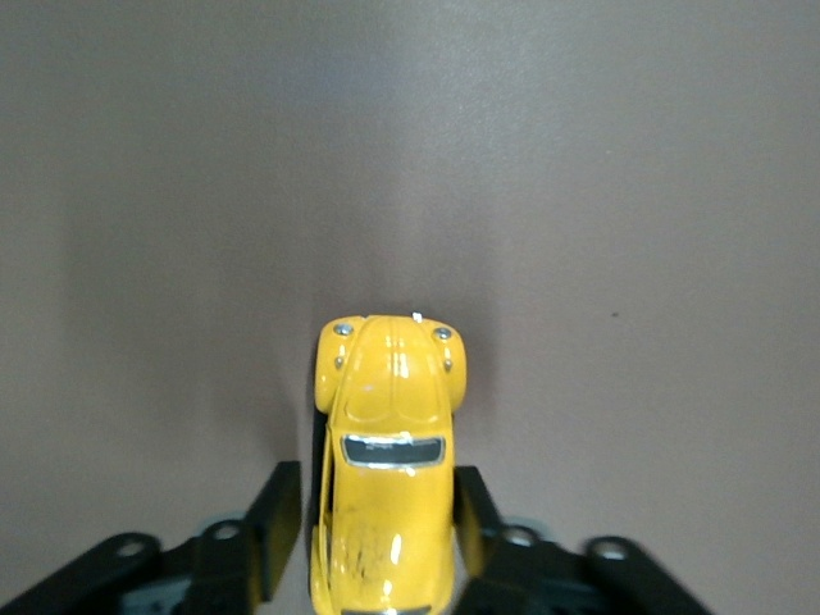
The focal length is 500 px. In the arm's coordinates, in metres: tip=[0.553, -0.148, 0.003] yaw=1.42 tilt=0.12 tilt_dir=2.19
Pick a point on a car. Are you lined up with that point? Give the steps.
Car: pixel (387, 449)
Spot straight below the gripper: (380, 489)
Offset right in the image ~ 0.001 m
Offset up in the image ~ 0.023 m
Image right, in the arm's axes = (cos(yaw), sin(yaw)) = (cos(1.42), sin(1.42)) = (0.150, 0.989)
Image up, in the arm's axes = (-sin(yaw), cos(yaw)) = (-0.989, 0.150)
Move = offset right * image right + offset up * image up = 0.001 * (0.150, 0.989) + 0.023 * (-0.989, 0.150) = (-0.023, 0.004) m
New position = tip + move = (0.553, -0.148) + (-0.023, 0.004) = (0.530, -0.144) m
Length of the move = sqrt((-0.023)**2 + 0.004**2) = 0.023 m
Lined up (within 0.02 m)? 0.023 >= 0.02, so no
